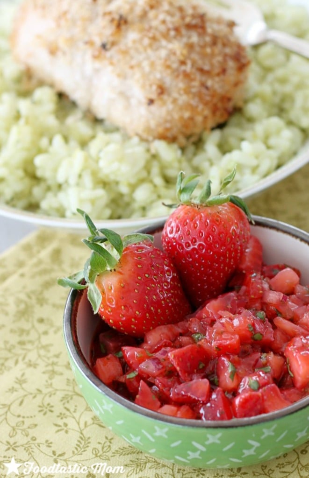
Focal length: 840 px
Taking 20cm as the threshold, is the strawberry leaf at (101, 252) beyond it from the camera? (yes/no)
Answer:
yes
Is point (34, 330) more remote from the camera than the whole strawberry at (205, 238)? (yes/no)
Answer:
yes
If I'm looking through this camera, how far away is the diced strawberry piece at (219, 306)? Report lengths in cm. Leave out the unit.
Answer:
31.0
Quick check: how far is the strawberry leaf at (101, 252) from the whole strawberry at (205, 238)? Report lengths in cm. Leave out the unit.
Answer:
4.2
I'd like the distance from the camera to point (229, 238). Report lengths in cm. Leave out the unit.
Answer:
31.4
